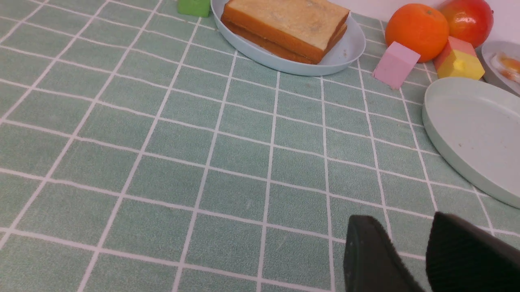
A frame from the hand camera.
(1) From the point of view of a person staring straight into this camera, is the grey plate located at [470, 110] toward their left or right?
(A) left
(B) right
Solution: (A)
(2) Someone told to hand over the left one of the purple block located at [399, 59] and the toast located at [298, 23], as seen in this photo, gives the purple block located at [399, 59]. Was that wrong?
(A) no
(B) yes
Solution: (B)
(3) Moving the purple block located at [399, 59] away from the photo's centre by pulling: which side is the puller on, left or right?
(A) left
(B) right
Solution: (B)
(4) To slip past the grey plate located at [470, 110] without contact, should the gripper travel along the right or left part of the frame?
(A) left
(B) right
Solution: (A)
